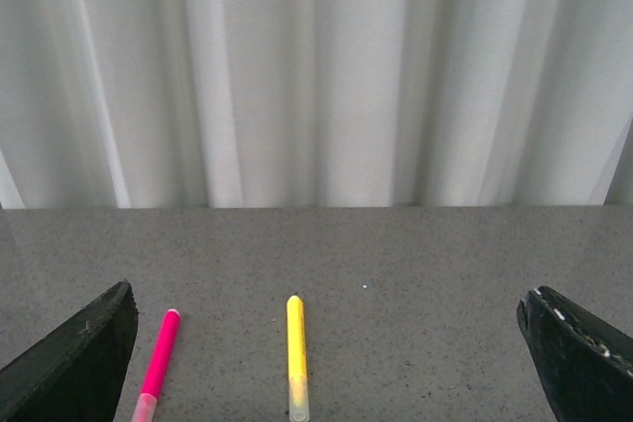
Is the pink pen near <155, 371> left or right of the robot hand?
[1] left
[2] right

1

What vertical offset, in the gripper frame, lies between the pink pen near <155, 371> and the gripper's approach axis?
[1] down 249 mm
[2] up 249 mm

1

How far past the fingertips, in the pointing direction, is the pink pen near <155, 371>?
[1] 178 mm
[2] 330 mm

1

